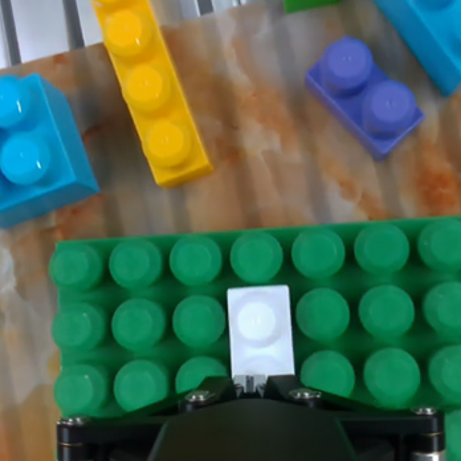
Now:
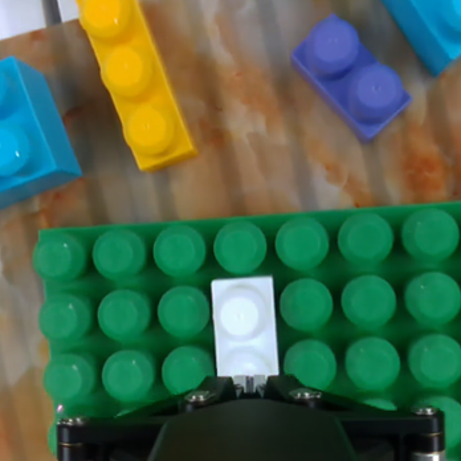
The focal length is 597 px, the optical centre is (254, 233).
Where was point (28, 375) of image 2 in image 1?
[37, 393]
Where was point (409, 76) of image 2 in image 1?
[421, 95]
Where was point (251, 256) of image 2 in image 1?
[267, 265]
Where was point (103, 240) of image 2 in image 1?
[120, 250]
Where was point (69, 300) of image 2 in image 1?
[83, 308]
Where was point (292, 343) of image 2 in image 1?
[309, 354]
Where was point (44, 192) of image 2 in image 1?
[61, 208]
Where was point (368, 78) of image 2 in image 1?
[382, 94]
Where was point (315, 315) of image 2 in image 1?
[332, 325]
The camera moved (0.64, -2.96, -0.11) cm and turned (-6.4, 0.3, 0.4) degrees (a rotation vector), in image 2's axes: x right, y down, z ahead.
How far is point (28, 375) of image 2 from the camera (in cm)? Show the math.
Match in image 1: (37, 393)
Lens distortion: small
Corrected for the turn = (37, 393) rotated by (6.4, -0.3, -0.4) degrees = (39, 325)
Shift in y = 325 - 375 = -50 px
Pixels from centre = 325 - 233 = 92 px
Depth = (focal length * move down - pixels from centre * move ahead) / shift = (597 * (-2.96) - 92 * (-0.11)) / (-50) = (-1767.12 - (-10.12)) / (-50) = -1757 / (-50) = 35.1 cm
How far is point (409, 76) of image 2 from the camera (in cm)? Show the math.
Match in image 1: (421, 95)
Lens distortion: small
Corrected for the turn = (421, 95) rotated by (6.4, -0.3, -0.4) degrees = (422, 22)
Shift in y = 22 - 76 = -54 px
Pixels from centre = 22 - 233 = -211 px
Depth = (focal length * move down - pixels from centre * move ahead) / shift = (597 * (-2.96) - (-211) * (-0.11)) / (-54) = (-1767.12 - 23.21) / (-54) = -1790.33 / (-54) = 33.2 cm
